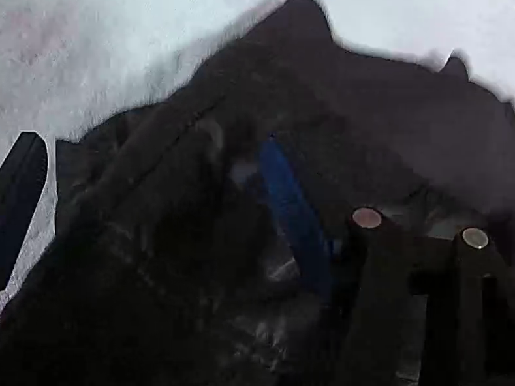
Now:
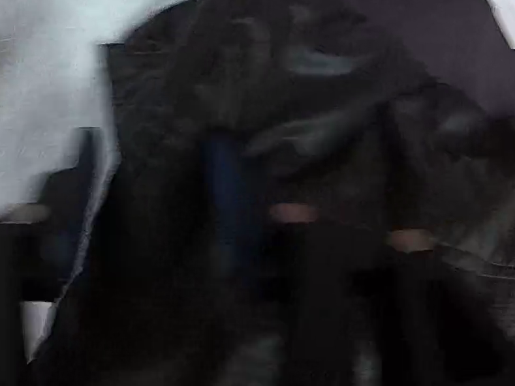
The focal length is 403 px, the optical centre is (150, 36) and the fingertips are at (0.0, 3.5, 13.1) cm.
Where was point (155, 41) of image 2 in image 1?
[108, 142]
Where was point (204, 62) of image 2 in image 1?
[148, 168]
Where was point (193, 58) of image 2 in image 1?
[138, 163]
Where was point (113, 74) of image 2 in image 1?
[60, 171]
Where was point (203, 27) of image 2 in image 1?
[154, 136]
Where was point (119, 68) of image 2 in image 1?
[71, 164]
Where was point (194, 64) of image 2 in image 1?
[137, 169]
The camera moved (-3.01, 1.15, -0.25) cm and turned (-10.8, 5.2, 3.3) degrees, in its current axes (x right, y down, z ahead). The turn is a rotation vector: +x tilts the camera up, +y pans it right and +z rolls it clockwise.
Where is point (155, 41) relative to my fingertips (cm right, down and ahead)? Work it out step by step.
Match in image 1: (108, 142)
Lens distortion: small
Without the rotation = (108, 142) rotated by (10.8, -5.2, -3.3) degrees = (76, 68)
Parallax in x = 76 - 155 = -79 px
Pixels from centre = 76 - 150 = -74 px
Depth = (focal length * move right - pixels from centre * move ahead) / parallax = (403 * (-3.01) - (-74) * (-0.25)) / (-79) = (-1213.03 - 18.5) / (-79) = -1231.53 / (-79) = 15.6 cm
Right of the camera = (x - centre x) * depth / focal length = (155 - 150) * 15.6 / 403 = 0.2 cm
Down from the camera = (y - centre y) * depth / focal length = (41 - 36) * 15.6 / 403 = 0.2 cm
Offset = (right, down, depth) - fingertips = (0.2, 0.2, 15.6) - (0.0, 3.5, 13.1) = (0.2, -3.3, 2.5) cm
If I closed now, would that point be between the fingertips? no
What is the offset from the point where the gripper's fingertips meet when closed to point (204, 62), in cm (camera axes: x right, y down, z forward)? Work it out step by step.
Match in image 1: (148, 168)
Lens distortion: small
Without the rotation = (148, 168) rotated by (10.8, -5.2, -3.3) degrees = (117, 89)
Parallax in x = 117 - 204 = -87 px
Pixels from centre = 117 - 150 = -33 px
Depth = (focal length * move right - pixels from centre * move ahead) / parallax = (403 * (-3.01) - (-33) * (-0.25)) / (-87) = (-1213.03 - 8.25) / (-87) = -1221.28 / (-87) = 14.0 cm
Right of the camera = (x - centre x) * depth / focal length = (204 - 150) * 14.0 / 403 = 1.9 cm
Down from the camera = (y - centre y) * depth / focal length = (62 - 36) * 14.0 / 403 = 0.9 cm
Offset = (right, down, depth) - fingertips = (1.9, 0.9, 14.0) - (0.0, 3.5, 13.1) = (1.9, -2.6, 0.9) cm
If I closed now, would that point be between the fingertips? no
